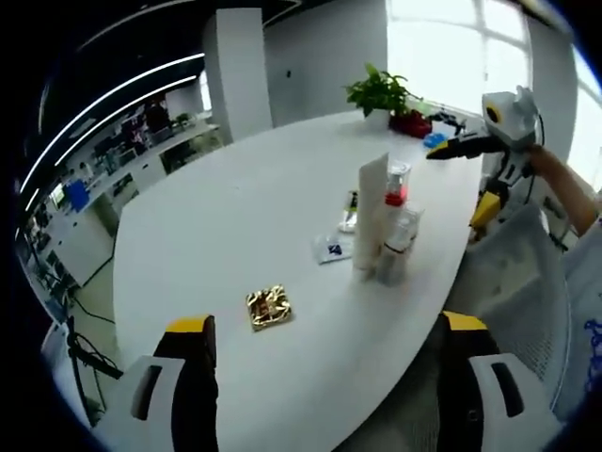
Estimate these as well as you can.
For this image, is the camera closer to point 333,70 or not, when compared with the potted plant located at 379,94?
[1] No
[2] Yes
1
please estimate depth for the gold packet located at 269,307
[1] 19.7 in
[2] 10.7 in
2
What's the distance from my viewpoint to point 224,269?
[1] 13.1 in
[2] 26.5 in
1
